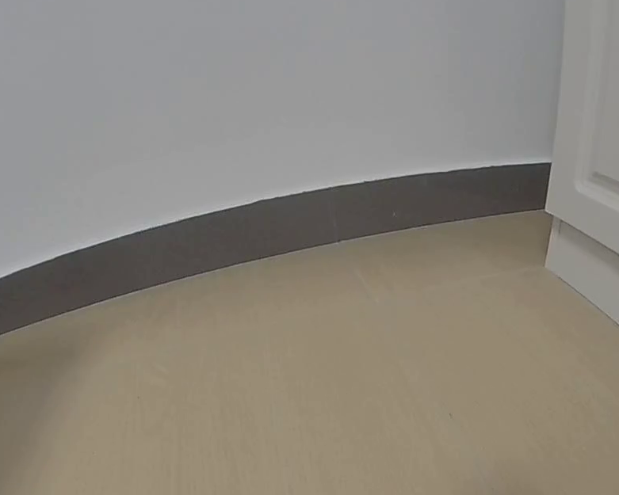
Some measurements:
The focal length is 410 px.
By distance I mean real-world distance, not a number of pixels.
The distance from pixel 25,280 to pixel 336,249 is 51.1 cm.
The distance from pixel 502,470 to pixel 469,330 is 19.3 cm.
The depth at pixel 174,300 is 60.8 cm.
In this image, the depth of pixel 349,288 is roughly 56.0 cm.
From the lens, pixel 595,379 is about 33.8 cm away.
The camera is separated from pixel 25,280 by 60.8 cm.
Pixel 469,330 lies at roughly 43.9 cm from the camera.
